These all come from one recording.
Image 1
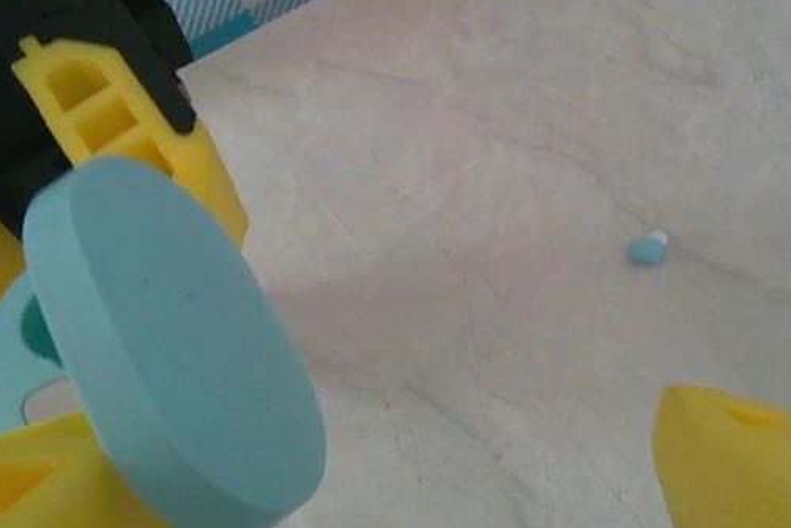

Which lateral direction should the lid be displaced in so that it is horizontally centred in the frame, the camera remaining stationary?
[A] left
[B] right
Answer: [B] right
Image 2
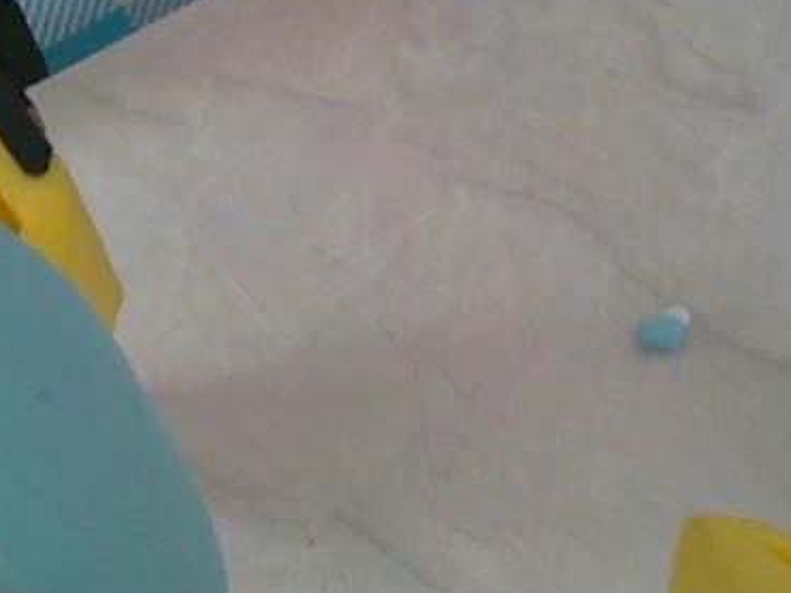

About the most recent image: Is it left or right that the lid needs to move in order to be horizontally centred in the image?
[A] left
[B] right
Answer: [B] right
